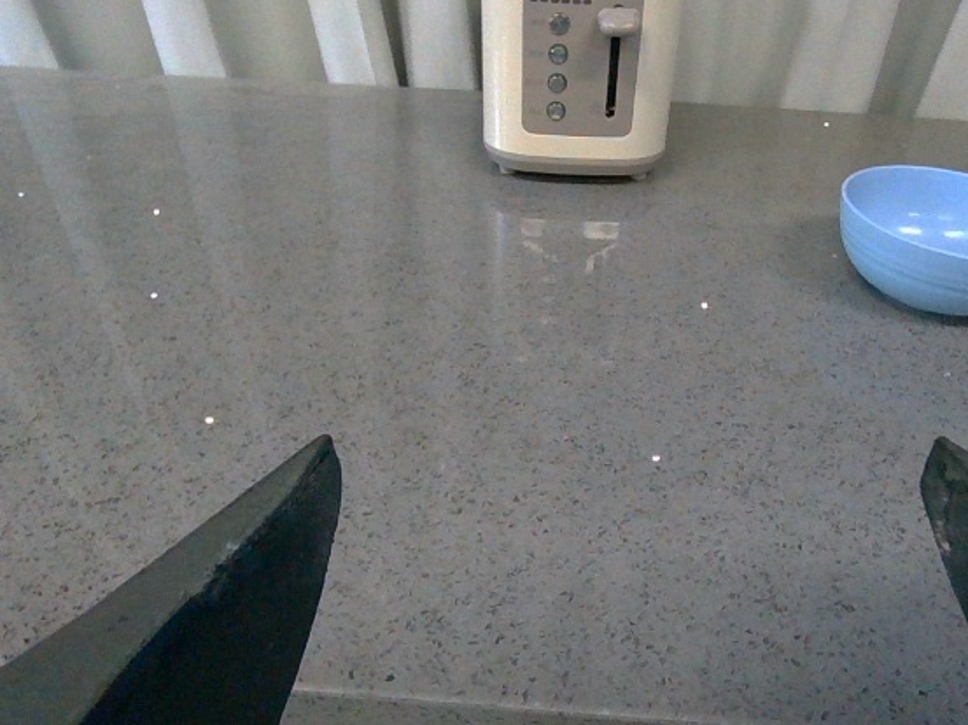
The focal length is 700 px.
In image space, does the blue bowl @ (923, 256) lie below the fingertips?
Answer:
No.
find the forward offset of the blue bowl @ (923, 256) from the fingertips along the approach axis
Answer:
26.1 centimeters.
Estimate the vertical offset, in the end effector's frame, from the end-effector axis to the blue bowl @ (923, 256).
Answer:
9.0 centimeters down.
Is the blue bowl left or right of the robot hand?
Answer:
Right.
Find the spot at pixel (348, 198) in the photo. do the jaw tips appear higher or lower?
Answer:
Lower.
